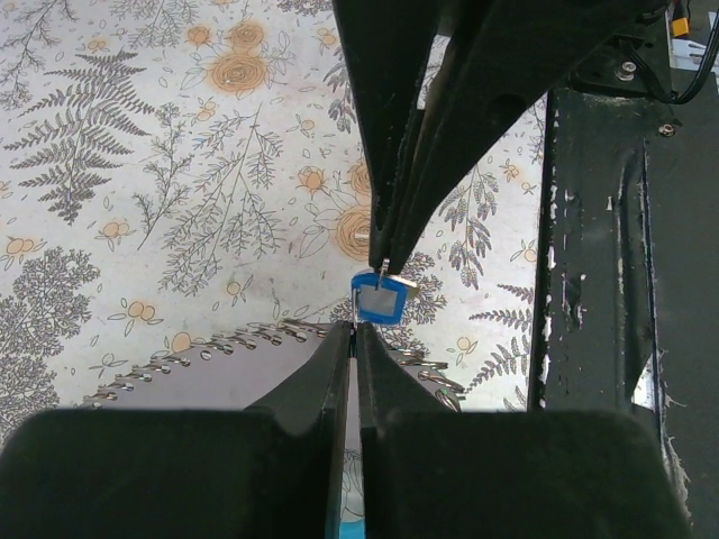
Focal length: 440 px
Prompt: What's nearer the camera in this picture, pixel (36, 188) or pixel (619, 394)?
Response: From the camera's viewpoint, the closer of pixel (36, 188) and pixel (619, 394) is pixel (619, 394).

Prompt: Please identify which of pixel (581, 279) and pixel (545, 66) is nearest the camera.
Response: In the comparison between pixel (581, 279) and pixel (545, 66), the closer to the camera is pixel (545, 66).

Prompt: how far away is pixel (481, 335) from the camera in this shot
Response: Pixel (481, 335) lies at roughly 25.0 centimetres from the camera.

Prompt: What is the depth value of pixel (495, 152)?
Response: Pixel (495, 152) appears at a camera distance of 30.1 centimetres.

